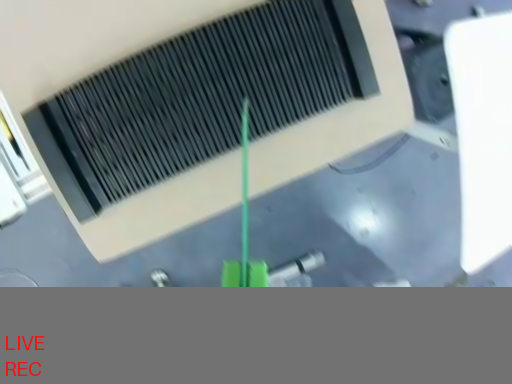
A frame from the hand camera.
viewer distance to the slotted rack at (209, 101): 48.4 cm.
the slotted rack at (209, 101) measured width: 17.6 cm.
